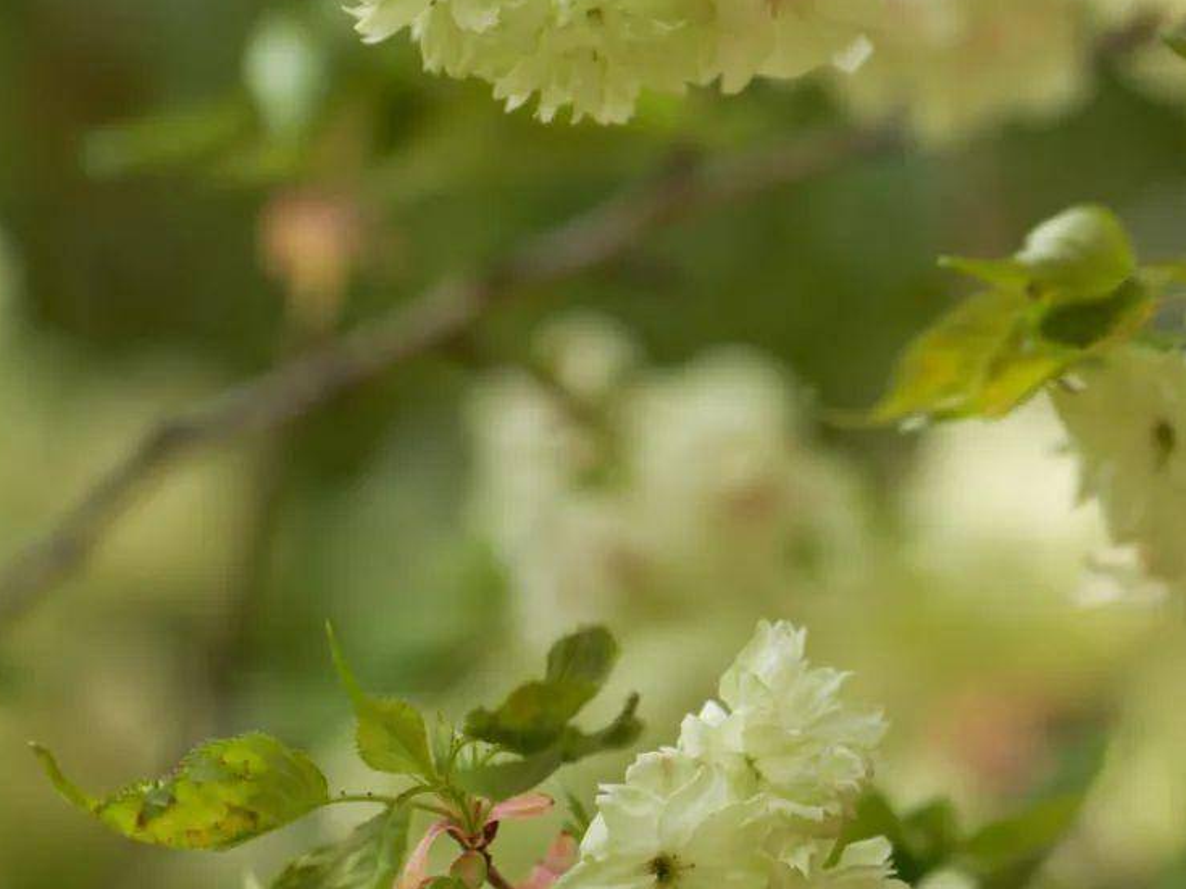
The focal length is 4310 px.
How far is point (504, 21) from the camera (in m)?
0.78
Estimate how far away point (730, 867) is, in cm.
77.9
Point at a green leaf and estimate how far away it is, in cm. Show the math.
Pixel: (208, 796)
Opposite edges: (68, 801), (326, 781)
Apparent span = √((326 − 68)² + (801 − 781)²) = 259 px
True span ≈ 4.7 cm
Depth = focal length × true span ÷ apparent span = 4310 × 4.7 ÷ 259 = 78.2 cm
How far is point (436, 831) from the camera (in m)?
0.80
